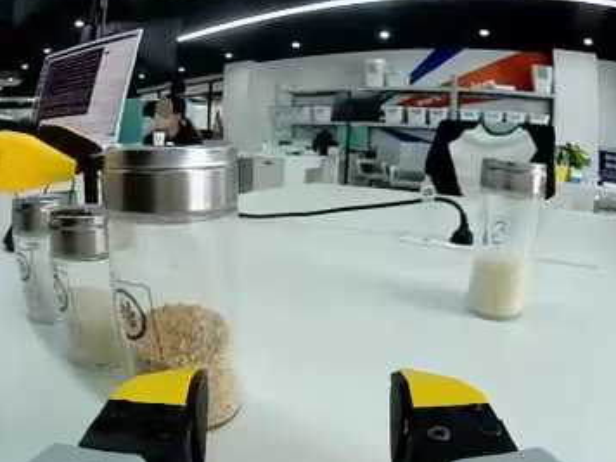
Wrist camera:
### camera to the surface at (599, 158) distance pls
2.29 m or so.

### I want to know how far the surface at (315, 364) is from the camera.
0.21 m, roughly.

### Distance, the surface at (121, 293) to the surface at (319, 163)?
Straight line: 4.09 m.

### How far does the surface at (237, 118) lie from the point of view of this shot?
Maybe 5.32 m.

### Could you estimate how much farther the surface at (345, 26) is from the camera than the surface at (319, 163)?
The surface at (345, 26) sits 0.72 m further back.

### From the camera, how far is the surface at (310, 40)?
4.98 m, roughly.

